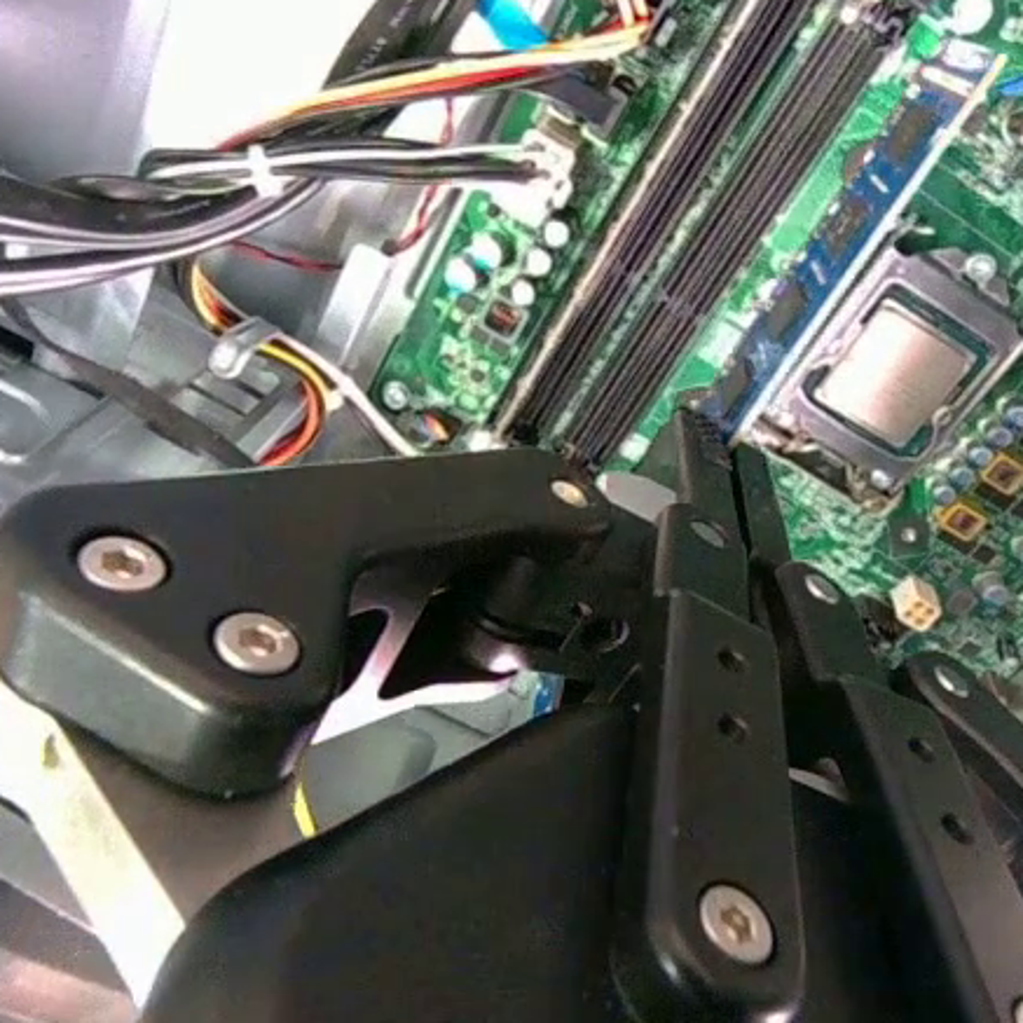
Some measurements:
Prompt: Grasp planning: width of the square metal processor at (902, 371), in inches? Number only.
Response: 1.2

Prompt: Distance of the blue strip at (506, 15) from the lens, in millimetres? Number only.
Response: 177

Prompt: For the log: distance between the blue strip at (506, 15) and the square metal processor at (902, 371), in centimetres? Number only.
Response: 12.9

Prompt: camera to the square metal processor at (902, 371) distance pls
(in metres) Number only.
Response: 0.244

